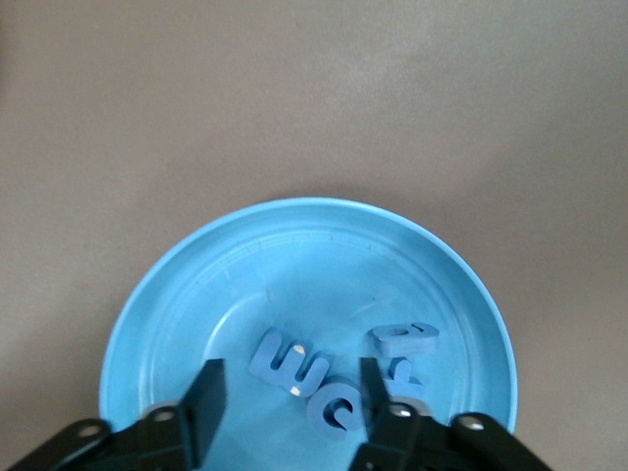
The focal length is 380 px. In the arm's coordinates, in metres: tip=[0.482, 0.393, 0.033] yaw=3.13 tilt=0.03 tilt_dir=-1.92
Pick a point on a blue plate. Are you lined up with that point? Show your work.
Blue plate: at (324, 270)
Going straight down, the gripper lands at: (293, 349)
Offset right in the image: about 0.016 m
Offset up in the image: about 0.039 m
Image right, in the arm's axes = (cos(yaw), sin(yaw)) = (cos(3.13), sin(3.13)) = (-1.000, 0.012)
Image up, in the arm's axes = (-sin(yaw), cos(yaw)) = (-0.012, -1.000)
Move = offset right * image right + offset up * image up = 0.016 * (-1.000, 0.012) + 0.039 * (-0.012, -1.000) = (-0.016, -0.039) m
New position = tip + move = (0.482, 0.393) + (-0.016, -0.039) = (0.466, 0.354) m
Distance to move = sqrt((-0.016)^2 + (-0.039)^2) = 0.042 m
Lined up (within 0.02 m)? 0.042 >= 0.02, so no
